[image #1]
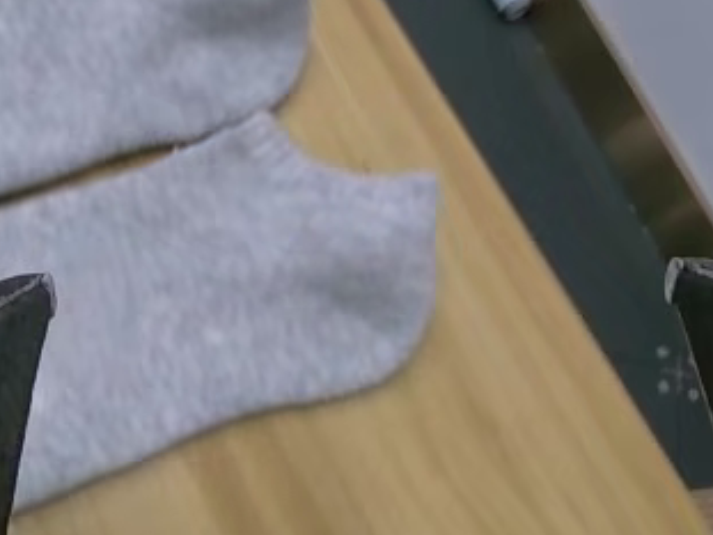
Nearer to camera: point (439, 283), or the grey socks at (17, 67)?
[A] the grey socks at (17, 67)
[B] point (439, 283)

A

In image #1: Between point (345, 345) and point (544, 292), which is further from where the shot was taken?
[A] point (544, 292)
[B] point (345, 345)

A

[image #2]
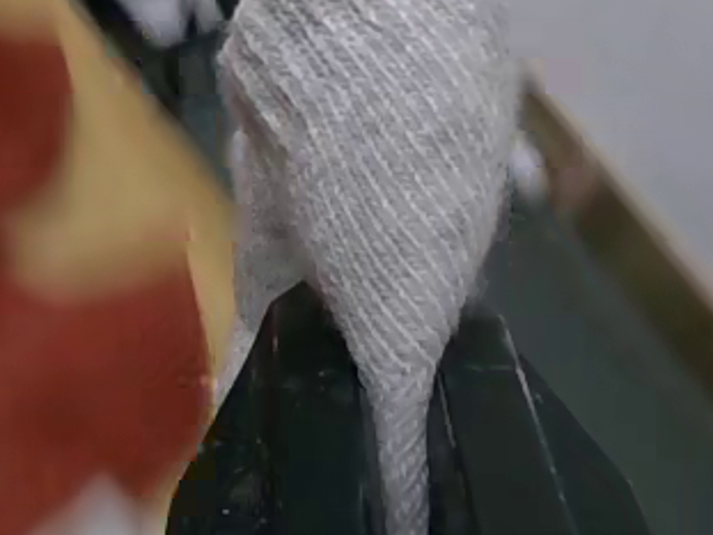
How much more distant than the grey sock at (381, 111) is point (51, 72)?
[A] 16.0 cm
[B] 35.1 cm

A

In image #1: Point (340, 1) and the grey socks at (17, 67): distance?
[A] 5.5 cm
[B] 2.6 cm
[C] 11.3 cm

C

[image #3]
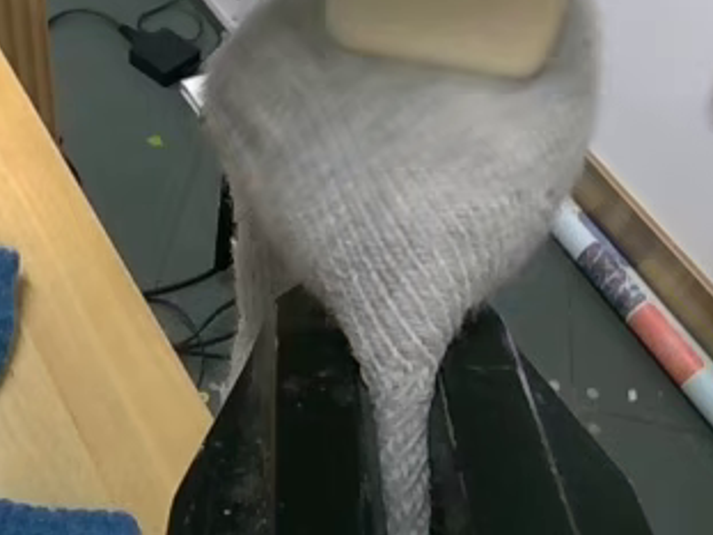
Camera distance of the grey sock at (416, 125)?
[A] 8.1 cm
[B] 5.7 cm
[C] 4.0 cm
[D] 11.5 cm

A

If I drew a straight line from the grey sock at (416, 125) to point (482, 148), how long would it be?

0.6 cm.

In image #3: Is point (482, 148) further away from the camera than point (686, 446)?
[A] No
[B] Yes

A

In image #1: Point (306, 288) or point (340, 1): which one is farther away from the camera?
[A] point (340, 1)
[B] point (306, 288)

A

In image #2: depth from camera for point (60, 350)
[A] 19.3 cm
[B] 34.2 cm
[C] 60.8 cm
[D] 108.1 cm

A

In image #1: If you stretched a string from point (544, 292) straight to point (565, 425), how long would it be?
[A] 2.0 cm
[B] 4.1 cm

B

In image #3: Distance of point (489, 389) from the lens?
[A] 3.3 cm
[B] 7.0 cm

B

